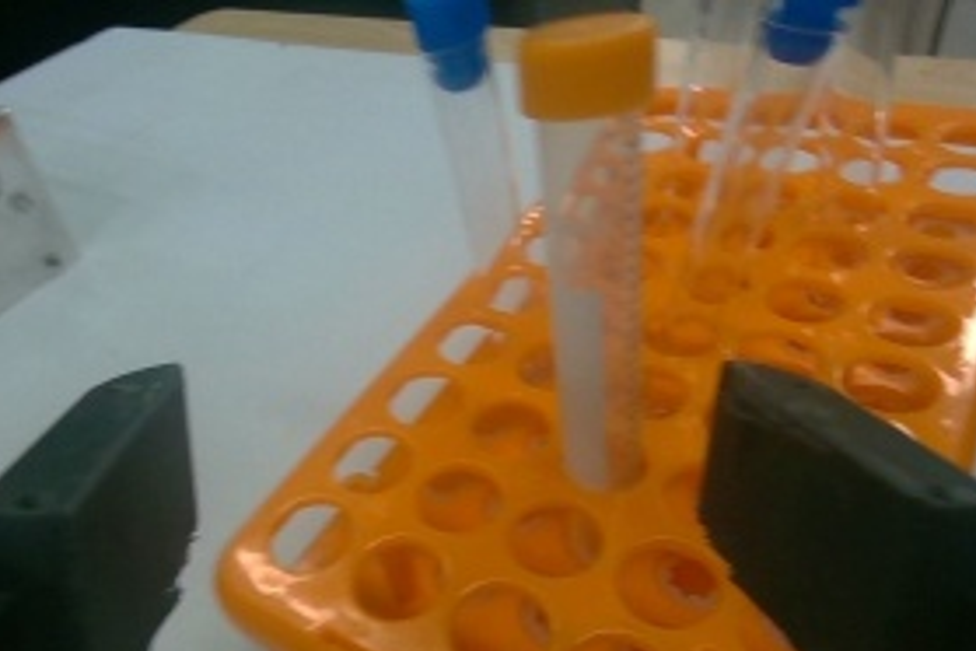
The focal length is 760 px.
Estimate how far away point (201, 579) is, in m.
0.22
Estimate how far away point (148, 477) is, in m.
0.09
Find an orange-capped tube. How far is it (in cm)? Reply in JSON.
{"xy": [582, 54], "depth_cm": 10.8}
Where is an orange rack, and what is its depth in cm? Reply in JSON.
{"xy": [505, 607], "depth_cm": 14.4}
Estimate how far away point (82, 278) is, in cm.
35.1
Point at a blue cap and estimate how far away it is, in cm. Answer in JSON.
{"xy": [460, 64], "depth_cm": 15.8}
